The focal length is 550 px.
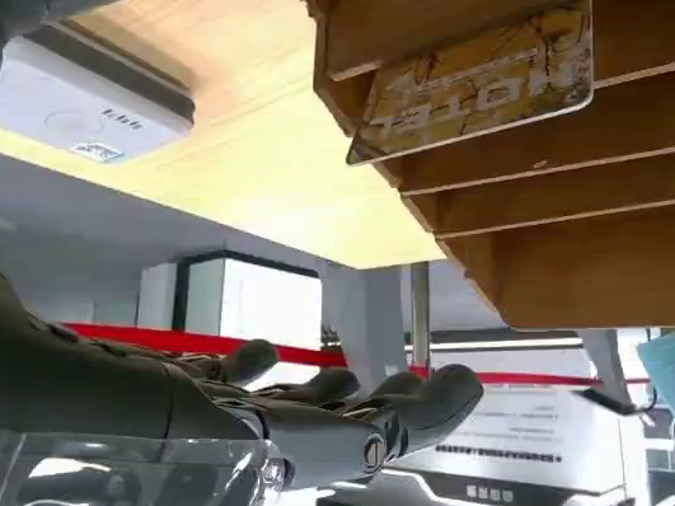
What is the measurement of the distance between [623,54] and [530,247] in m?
0.108

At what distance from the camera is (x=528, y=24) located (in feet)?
0.404

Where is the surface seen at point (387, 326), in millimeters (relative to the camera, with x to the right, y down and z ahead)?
(134, 198, 1499)

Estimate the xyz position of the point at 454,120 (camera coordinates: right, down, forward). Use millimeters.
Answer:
(25, -29, 118)

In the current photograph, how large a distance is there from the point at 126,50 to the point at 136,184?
182 millimetres

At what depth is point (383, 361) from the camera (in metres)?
1.467

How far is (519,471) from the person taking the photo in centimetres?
470.7

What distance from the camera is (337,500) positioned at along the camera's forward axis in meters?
5.029

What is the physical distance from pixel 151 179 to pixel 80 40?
0.597 ft

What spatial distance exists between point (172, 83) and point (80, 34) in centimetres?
5.2

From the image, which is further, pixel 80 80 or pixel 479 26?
pixel 80 80

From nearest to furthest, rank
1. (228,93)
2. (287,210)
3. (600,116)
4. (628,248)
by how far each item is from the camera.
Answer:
(600,116) < (628,248) < (228,93) < (287,210)

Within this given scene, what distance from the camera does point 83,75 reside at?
26.2 cm

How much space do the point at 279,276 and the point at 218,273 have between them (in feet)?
1.155

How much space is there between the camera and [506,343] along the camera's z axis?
5182mm

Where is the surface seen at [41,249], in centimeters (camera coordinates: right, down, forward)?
(-160.3, -1.8, 298.2)

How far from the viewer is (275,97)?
12.38 inches

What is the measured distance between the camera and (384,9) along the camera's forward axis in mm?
149

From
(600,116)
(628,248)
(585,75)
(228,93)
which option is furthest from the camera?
(228,93)

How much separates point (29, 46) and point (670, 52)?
24.8 centimetres

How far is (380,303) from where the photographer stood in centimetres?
149.4

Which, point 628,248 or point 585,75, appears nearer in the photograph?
point 585,75

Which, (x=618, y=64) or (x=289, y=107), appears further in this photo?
(x=289, y=107)
